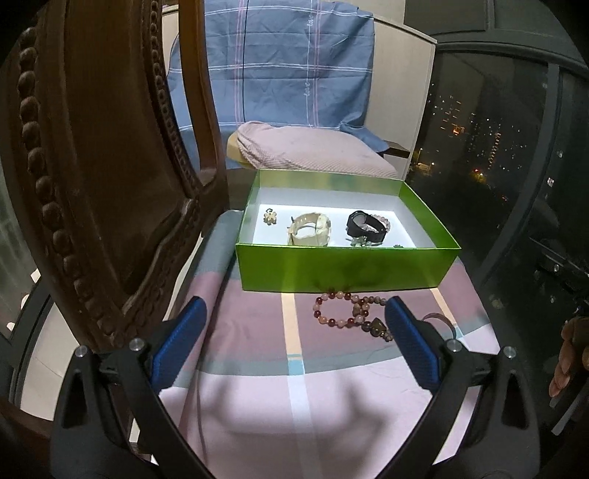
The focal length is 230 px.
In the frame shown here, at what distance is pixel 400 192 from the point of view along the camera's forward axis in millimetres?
398

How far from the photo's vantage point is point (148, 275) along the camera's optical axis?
143mm

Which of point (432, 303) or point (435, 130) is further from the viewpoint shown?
point (435, 130)

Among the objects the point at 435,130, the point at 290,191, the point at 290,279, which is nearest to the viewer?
the point at 290,279

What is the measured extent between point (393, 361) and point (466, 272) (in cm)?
22.1

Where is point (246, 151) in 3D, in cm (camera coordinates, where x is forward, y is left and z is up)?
(44.5, 9.9, 17.3)

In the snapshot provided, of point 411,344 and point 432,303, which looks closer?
point 411,344

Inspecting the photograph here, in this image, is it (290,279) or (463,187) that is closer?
(290,279)

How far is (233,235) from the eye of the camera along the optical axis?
293mm

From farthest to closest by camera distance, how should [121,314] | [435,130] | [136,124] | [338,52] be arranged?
[435,130] > [338,52] > [136,124] > [121,314]

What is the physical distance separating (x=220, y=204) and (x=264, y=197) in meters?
0.11

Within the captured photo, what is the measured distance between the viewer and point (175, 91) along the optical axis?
2.335ft

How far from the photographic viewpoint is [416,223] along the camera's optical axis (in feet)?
1.12

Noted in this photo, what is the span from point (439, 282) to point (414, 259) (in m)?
0.09

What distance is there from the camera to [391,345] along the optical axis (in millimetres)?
208

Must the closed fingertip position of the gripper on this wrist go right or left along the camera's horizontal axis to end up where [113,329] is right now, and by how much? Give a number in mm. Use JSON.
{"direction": "left", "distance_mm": 110}

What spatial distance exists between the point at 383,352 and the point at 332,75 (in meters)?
1.05

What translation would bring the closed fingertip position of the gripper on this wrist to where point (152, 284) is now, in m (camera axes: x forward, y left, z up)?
(0.016, 0.109, -0.004)

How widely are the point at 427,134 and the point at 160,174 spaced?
1306 millimetres

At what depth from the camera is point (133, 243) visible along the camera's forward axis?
0.13 metres

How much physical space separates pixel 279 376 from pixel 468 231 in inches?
38.71

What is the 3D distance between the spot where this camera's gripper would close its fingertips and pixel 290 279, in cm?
11.8

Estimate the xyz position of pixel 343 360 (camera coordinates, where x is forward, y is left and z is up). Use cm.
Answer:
(19.7, -4.9, -12.5)

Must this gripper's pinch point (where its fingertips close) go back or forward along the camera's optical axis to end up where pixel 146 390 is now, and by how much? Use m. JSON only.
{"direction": "back", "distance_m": 0.087}

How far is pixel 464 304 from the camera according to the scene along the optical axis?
24.6 cm

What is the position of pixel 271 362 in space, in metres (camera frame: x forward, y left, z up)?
(0.191, 0.022, -0.122)

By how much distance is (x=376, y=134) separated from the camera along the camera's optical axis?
1.04m
